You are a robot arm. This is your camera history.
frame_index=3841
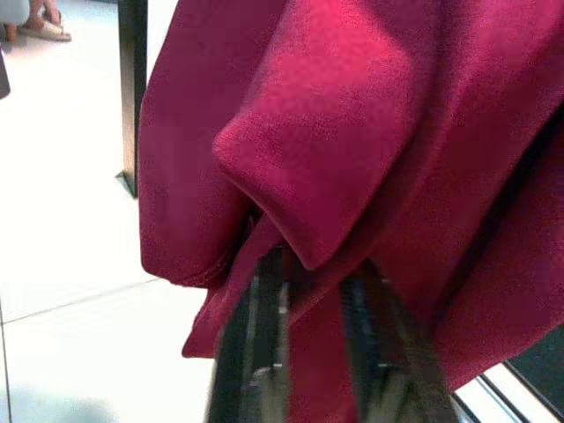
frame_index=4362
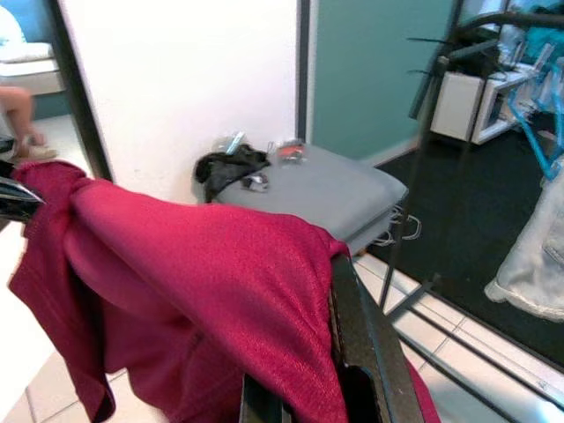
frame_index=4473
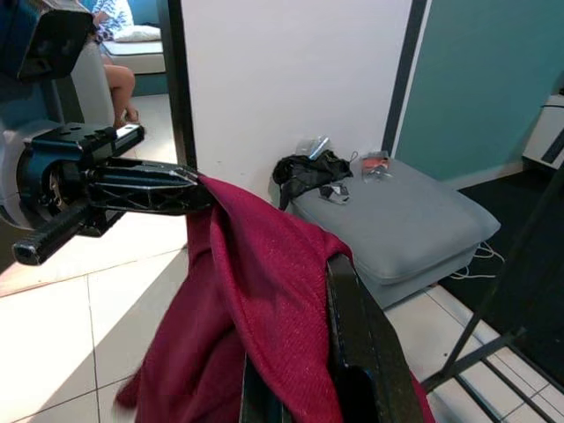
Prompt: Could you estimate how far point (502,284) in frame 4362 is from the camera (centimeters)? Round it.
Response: Measured from the camera, point (502,284) in frame 4362 is 50 centimetres away.

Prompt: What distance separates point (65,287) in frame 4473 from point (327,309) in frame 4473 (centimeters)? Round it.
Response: Straight-line distance, point (65,287) in frame 4473 to point (327,309) in frame 4473: 140 centimetres.

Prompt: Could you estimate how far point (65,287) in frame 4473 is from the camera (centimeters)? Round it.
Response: The distance between the lens and point (65,287) in frame 4473 is 123 centimetres.

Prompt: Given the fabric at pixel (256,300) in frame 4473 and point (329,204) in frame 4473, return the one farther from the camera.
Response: Of the fabric at pixel (256,300) in frame 4473 and point (329,204) in frame 4473, the one with the larger depth is point (329,204) in frame 4473.

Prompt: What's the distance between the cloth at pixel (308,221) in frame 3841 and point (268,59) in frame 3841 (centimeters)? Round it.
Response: The cloth at pixel (308,221) in frame 3841 and point (268,59) in frame 3841 are 3 centimetres apart.

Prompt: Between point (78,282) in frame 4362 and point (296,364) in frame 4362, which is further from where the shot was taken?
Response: Of point (296,364) in frame 4362 and point (78,282) in frame 4362, the camera is farther from point (78,282) in frame 4362.

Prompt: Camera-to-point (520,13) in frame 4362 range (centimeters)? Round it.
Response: Point (520,13) in frame 4362 appears at a camera distance of 55 centimetres.

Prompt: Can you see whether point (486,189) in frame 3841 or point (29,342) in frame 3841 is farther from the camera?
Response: Of the two, point (486,189) in frame 3841 and point (29,342) in frame 3841, the farther is point (29,342) in frame 3841.

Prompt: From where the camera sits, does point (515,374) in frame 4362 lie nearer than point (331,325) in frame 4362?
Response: No.

